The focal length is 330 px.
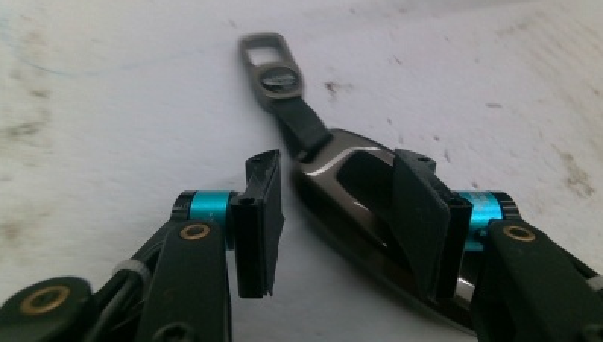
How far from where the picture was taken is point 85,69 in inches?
5.34

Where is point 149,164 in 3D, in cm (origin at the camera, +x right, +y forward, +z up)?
(-5.5, 12.0, 0.2)

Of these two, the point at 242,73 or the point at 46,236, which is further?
the point at 242,73

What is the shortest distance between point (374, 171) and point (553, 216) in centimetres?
8.8

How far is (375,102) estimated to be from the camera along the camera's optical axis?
14.9cm

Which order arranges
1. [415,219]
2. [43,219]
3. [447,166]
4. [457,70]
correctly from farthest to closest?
[457,70] > [447,166] > [43,219] > [415,219]

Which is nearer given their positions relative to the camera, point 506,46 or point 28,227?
point 28,227

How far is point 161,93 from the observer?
0.443ft

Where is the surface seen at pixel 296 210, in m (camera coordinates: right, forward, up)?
(-0.001, 0.105, -0.013)

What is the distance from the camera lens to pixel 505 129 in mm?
152

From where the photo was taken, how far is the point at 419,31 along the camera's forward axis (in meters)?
0.178

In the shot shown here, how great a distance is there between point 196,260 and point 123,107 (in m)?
0.094

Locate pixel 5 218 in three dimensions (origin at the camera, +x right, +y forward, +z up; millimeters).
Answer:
(-93, 104, -15)

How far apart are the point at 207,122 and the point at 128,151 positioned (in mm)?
30

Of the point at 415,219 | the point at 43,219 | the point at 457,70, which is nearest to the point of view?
the point at 415,219

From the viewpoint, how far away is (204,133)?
0.129m

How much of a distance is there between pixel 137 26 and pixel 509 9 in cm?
21.2

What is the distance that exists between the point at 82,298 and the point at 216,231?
0.026 m

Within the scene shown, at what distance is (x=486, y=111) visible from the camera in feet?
0.512

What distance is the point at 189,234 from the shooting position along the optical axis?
7.1cm

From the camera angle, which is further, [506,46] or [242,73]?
[506,46]

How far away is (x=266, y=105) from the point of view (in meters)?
0.132
